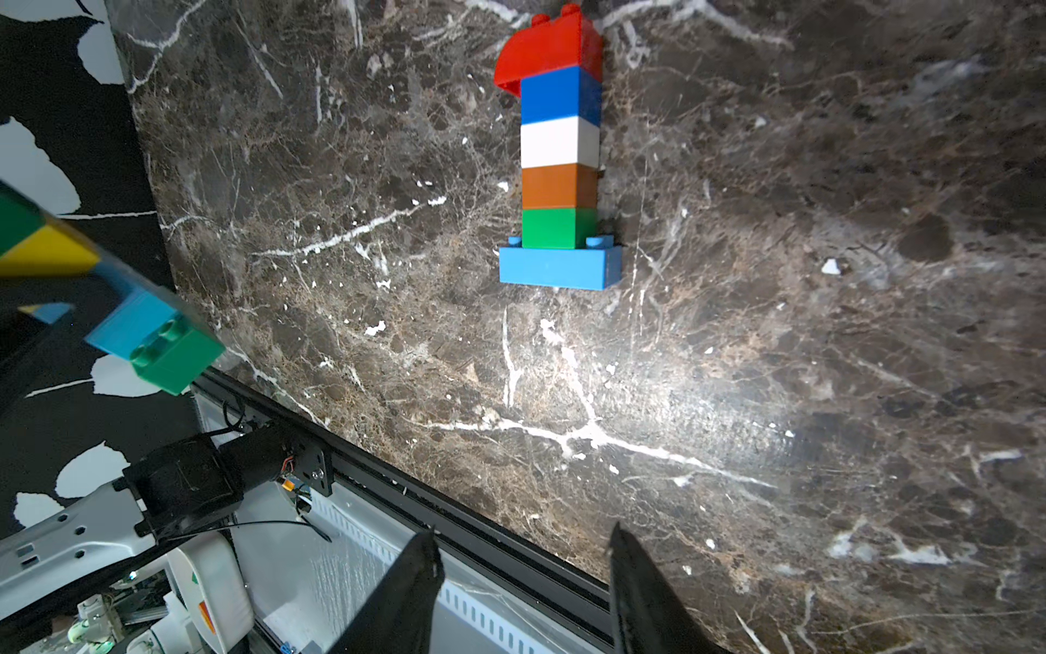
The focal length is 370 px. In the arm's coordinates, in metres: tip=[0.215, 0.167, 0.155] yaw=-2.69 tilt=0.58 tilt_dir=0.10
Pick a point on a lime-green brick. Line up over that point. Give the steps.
Lime-green brick: at (553, 228)
Going straight down, the gripper lands at: (651, 367)
Error right in the picture ≈ -0.050 m
Error up in the picture ≈ 0.074 m
Picture right, in the arm's axes = (cos(yaw), sin(yaw)) = (cos(-2.69), sin(-2.69)) = (-0.900, -0.436)
Picture up, in the arm's axes = (-sin(yaw), cos(yaw)) = (0.436, -0.900)
Move = error right · picture right + error up · picture up = -0.050 · (-0.900, -0.436) + 0.074 · (0.436, -0.900) = (0.077, -0.045) m
Target = tip + move = (0.215, 0.167) + (0.077, -0.045) = (0.292, 0.122) m
Distance to move = √(0.077² + (-0.045)²) = 0.089 m
Lined up already (within 0.02 m)? 0.089 ≥ 0.02, so no
